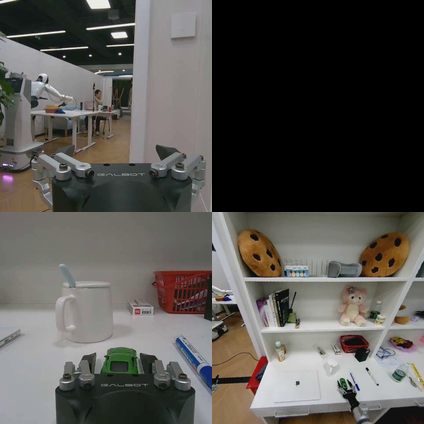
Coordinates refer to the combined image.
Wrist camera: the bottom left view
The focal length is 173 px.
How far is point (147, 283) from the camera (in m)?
0.622
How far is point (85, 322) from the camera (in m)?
0.274
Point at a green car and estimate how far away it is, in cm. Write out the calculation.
Position in the image: (120, 360)
Edge pixels: (104, 360), (136, 361)
Size in pixels = √((136 − 104)² + (361 − 360)²) = 32 px
Actual size ≈ 3.5 cm
Depth = focal length × actual size / size in pixels = 173 × 3.5 / 32 = 18.9 cm
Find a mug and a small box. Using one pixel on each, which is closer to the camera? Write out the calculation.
Mug: at (86, 311), depth ≈ 27.0 cm
Small box: at (141, 307), depth ≈ 46.3 cm
Comparison: 27.0 < 46.3
Answer: mug
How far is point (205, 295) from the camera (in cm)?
45.4
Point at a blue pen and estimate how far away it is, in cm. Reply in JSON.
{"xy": [205, 368], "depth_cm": 17.8}
